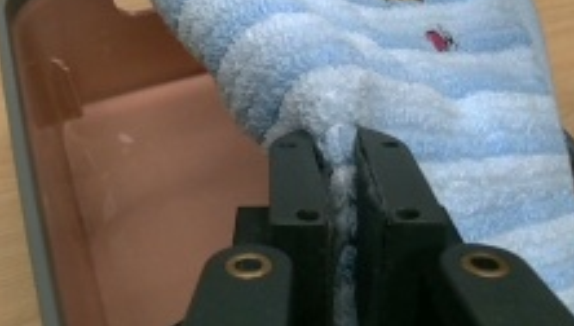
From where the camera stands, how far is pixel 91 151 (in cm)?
30.2

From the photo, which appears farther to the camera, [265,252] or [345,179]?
[345,179]

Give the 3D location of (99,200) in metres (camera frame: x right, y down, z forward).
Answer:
(-0.095, 0.019, 0.283)

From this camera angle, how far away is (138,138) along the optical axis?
31.1 cm

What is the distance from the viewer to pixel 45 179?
203mm

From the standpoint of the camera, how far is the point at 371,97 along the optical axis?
0.12 metres

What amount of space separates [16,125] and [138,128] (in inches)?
4.64

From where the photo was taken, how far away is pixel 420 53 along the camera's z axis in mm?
157

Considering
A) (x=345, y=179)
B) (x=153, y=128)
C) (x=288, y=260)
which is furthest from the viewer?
(x=153, y=128)

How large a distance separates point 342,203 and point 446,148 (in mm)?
49

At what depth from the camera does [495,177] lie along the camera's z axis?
14.2cm

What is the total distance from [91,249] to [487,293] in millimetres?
233

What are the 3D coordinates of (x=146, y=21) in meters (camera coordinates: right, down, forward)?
(-0.078, -0.078, 0.306)

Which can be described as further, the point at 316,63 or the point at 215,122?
the point at 215,122

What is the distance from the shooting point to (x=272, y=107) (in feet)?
0.39

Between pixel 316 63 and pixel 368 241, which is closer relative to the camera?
pixel 368 241

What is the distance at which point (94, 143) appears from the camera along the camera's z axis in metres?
0.30

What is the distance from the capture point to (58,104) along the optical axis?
301mm

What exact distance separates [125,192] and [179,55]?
0.09 m

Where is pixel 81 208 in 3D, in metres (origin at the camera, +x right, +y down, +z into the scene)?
(-0.103, 0.023, 0.280)

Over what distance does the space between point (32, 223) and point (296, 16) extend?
0.11m

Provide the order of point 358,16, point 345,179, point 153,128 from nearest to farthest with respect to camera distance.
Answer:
1. point 345,179
2. point 358,16
3. point 153,128

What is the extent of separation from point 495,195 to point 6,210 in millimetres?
237
